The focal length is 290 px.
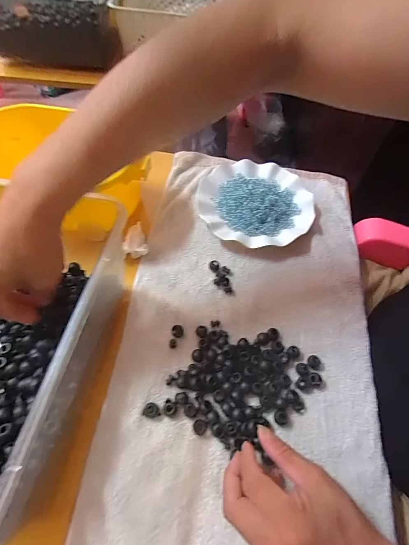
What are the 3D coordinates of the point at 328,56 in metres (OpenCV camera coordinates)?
(0.093, -0.159, 0.221)

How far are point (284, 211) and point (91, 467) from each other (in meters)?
0.41

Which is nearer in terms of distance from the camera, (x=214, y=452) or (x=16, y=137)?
(x=214, y=452)

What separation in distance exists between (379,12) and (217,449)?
0.39 m

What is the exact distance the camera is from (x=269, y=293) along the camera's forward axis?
1.321 feet

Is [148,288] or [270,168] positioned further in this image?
[270,168]

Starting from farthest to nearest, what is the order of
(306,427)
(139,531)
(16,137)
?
(16,137) → (306,427) → (139,531)

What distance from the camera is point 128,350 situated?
1.149 ft

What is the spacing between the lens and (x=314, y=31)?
0.22 metres

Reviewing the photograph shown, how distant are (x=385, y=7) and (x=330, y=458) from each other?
38.6 centimetres

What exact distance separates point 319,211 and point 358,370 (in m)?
0.26

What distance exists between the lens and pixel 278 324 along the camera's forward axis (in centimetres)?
37.8

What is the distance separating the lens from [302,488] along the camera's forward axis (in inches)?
9.40

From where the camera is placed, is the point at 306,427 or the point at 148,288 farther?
the point at 148,288

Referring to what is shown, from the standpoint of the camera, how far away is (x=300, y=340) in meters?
0.37

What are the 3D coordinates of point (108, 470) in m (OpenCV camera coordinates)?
(-0.094, 0.198, 0.289)

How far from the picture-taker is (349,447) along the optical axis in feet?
1.00

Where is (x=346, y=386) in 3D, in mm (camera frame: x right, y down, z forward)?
(169, 136, 342)

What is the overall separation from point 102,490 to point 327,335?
30.2cm

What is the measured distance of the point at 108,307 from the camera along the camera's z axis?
37.9 centimetres

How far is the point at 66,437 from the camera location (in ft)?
0.95

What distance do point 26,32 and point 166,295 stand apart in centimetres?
69.2

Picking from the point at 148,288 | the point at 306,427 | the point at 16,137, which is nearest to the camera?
the point at 306,427
